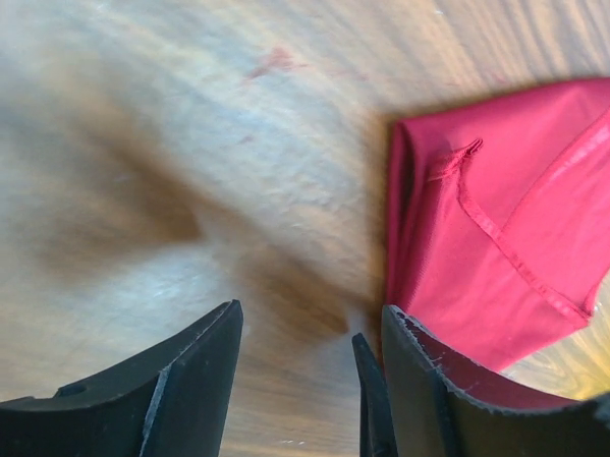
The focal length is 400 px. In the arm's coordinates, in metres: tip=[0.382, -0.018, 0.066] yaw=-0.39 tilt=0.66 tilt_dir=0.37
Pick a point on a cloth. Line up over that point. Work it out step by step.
Cloth: pixel (519, 195)
Spot straight below the gripper: (259, 260)
Gap right in the picture ≈ 0.185 m
Gap up in the picture ≈ 0.009 m
Picture right, in the arm's axes = (cos(yaw), sin(yaw)) = (cos(-0.39), sin(-0.39)) = (0.925, -0.380)
Picture up, in the arm's axes = (-sin(yaw), cos(yaw)) = (0.380, 0.925)
Move = gap right · picture right + gap up · picture up = 0.185 · (0.925, -0.380) + 0.009 · (0.380, 0.925) = (0.175, -0.062) m
New position = tip + move = (0.382, -0.018) + (0.175, -0.062) = (0.557, -0.080) m
Distance to move = √(0.175² + (-0.062)²) = 0.186 m
Lined up before the move (within 0.02 m)? 0.186 ≥ 0.02, so no
